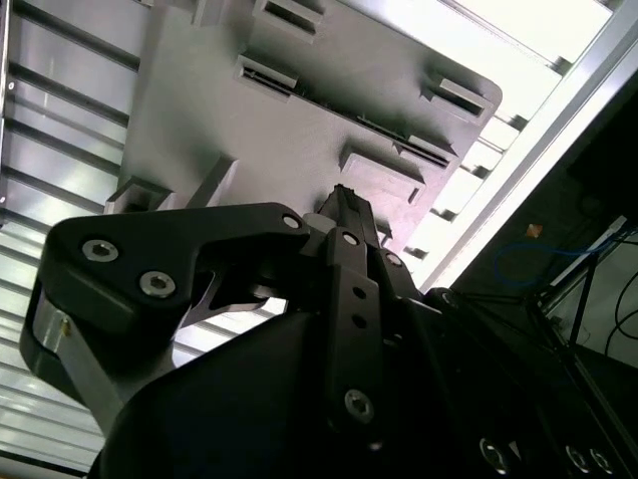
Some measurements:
Pixel <99, 350> vs pixel <256, 318>, which is nearer the lens? Tell me briefly.
Going with pixel <99, 350>.

Pixel <437, 379> vs pixel <538, 52>, which is nearer the lens? Tell me briefly.
Going with pixel <437, 379>.

Pixel <241, 157> vs pixel <541, 342>, which is nearer the lens? Tell me briefly.
Going with pixel <241, 157>.

